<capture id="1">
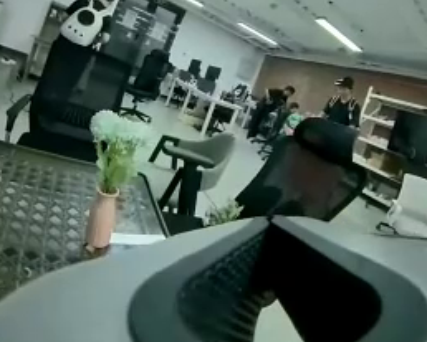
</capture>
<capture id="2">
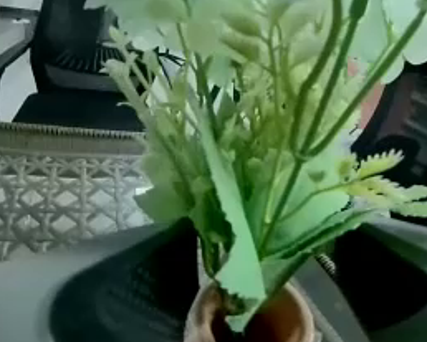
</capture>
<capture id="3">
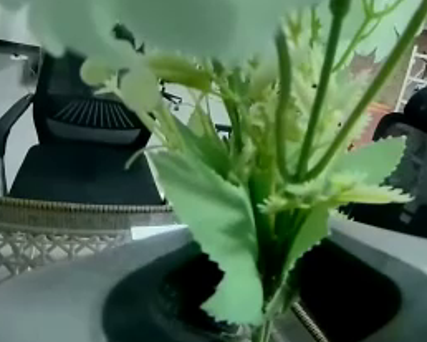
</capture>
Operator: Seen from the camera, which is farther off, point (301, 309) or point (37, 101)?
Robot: Point (37, 101).
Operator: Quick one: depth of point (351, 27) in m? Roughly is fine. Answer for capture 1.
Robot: 3.5 m.
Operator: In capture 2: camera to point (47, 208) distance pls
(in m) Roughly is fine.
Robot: 0.3 m.
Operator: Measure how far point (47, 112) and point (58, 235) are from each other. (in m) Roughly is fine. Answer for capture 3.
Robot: 0.7 m.
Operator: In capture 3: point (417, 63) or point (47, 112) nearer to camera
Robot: Point (47, 112).
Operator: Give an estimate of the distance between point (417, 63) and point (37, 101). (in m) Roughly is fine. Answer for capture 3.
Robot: 5.1 m.
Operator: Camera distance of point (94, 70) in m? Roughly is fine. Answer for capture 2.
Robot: 0.9 m.
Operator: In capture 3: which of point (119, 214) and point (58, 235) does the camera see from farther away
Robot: Point (119, 214).
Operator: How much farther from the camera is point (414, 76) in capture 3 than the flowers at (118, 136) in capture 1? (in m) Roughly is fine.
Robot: 2.8 m.
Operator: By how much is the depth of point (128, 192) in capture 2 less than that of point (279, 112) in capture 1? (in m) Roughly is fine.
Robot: 4.1 m.
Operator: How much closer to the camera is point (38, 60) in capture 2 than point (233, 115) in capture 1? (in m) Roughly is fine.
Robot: 3.4 m.
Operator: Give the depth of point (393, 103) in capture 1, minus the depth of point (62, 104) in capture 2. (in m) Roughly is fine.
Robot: 2.8 m.
